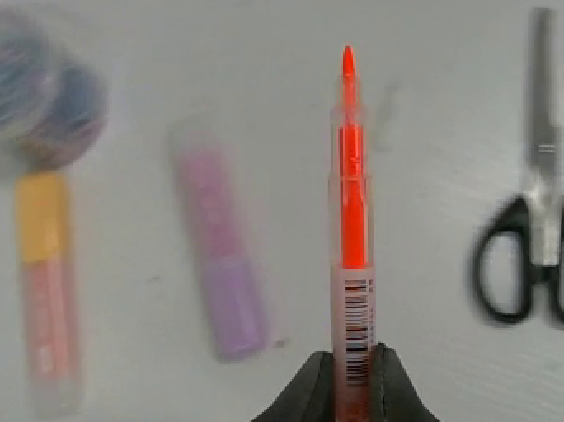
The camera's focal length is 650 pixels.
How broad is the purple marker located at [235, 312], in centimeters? Maybe 2.2 centimeters.
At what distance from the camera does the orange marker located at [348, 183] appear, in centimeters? 14.4 centimeters, roughly.
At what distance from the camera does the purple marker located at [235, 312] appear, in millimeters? Somewhere near 301 millimeters.
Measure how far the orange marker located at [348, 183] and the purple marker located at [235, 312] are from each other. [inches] Somewhere around 6.8 inches.
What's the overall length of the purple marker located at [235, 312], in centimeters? Roughly 12.2 centimeters.
